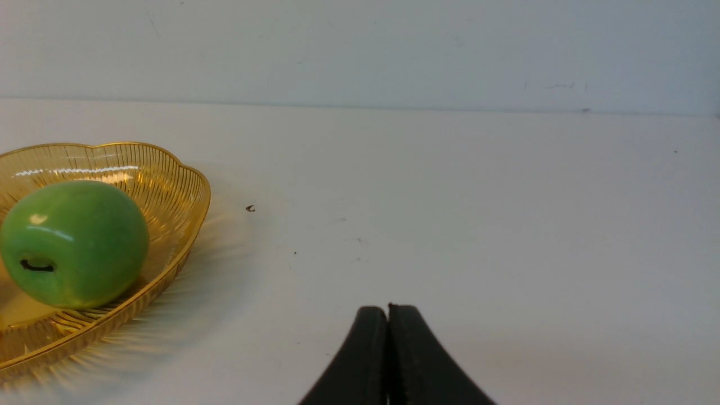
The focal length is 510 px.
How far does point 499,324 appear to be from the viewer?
0.316 meters

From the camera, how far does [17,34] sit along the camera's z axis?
0.554 metres

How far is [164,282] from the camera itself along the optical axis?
0.316 m

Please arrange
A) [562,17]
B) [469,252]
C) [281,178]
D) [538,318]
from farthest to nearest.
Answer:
[562,17]
[281,178]
[469,252]
[538,318]

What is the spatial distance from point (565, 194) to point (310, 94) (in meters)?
0.293

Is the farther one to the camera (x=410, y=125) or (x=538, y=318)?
(x=410, y=125)

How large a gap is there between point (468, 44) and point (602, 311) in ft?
1.017

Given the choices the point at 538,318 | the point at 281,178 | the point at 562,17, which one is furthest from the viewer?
the point at 562,17

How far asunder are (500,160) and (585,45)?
6.18 inches

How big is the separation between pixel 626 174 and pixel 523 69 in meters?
0.156

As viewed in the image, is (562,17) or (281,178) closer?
(281,178)

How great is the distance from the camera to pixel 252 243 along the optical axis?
38.0 cm

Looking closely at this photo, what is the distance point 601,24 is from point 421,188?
9.93 inches

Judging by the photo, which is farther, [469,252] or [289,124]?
[289,124]

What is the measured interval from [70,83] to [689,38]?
0.661 metres

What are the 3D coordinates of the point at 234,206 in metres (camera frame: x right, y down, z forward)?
(-0.111, -0.004, 0.416)

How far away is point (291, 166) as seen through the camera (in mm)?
466

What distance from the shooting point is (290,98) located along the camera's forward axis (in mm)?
572

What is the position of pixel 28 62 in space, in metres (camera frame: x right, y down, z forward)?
(-0.383, -0.167, 0.573)

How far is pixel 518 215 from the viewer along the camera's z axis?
405 mm

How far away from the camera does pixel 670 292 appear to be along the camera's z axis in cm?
33.7

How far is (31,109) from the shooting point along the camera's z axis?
1.846 ft

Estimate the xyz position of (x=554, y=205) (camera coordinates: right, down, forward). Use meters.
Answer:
(0.150, -0.006, 0.416)
